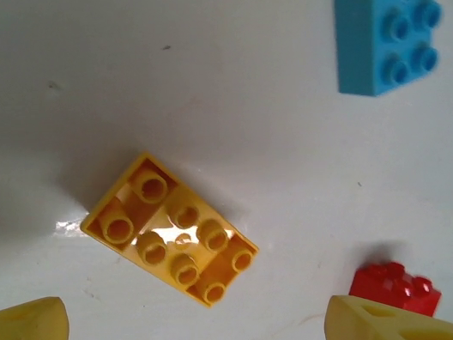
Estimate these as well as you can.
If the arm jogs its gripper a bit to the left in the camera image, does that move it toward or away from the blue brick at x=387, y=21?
away from
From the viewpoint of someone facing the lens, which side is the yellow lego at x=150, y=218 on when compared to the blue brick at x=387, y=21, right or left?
right
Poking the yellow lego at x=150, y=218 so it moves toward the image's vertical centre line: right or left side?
left
